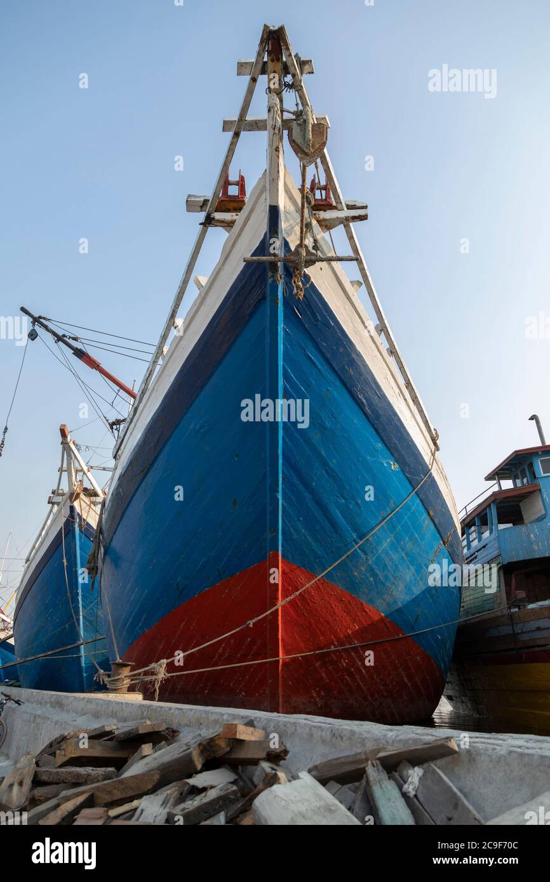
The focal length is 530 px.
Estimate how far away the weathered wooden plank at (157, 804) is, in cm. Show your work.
Opposite edges: (131, 822), (180, 783)
Actual span ≈ 24.3 cm
Apparent span = √((180 − 131)² + (822 − 783)²) = 63 px
Distance from the camera = focal length × actual span / apparent span = 530 × 24.3 / 63 = 204.4 cm
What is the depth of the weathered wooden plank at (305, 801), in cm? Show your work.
Opposite edges: (253, 821), (359, 821)
Actual span ≈ 36.2 cm
Apparent span = 359 − 253 = 106 px
Distance from the camera = focal length × actual span / apparent span = 530 × 36.2 / 106 = 181.0 cm
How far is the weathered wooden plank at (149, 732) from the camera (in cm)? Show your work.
Opposite edges: (113, 732), (178, 732)
Actual span ≈ 37.5 cm
Apparent span = 178 − 113 = 65 px
Distance from the camera = focal length × actual span / apparent span = 530 × 37.5 / 65 = 305.8 cm
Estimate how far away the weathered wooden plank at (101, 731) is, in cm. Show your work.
Opposite edges: (87, 735), (118, 727)
Actual span ≈ 19.9 cm
Apparent span = √((118 − 87)² + (735 − 727)²) = 32 px
Distance from the camera = focal length × actual span / apparent span = 530 × 19.9 / 32 = 329.6 cm
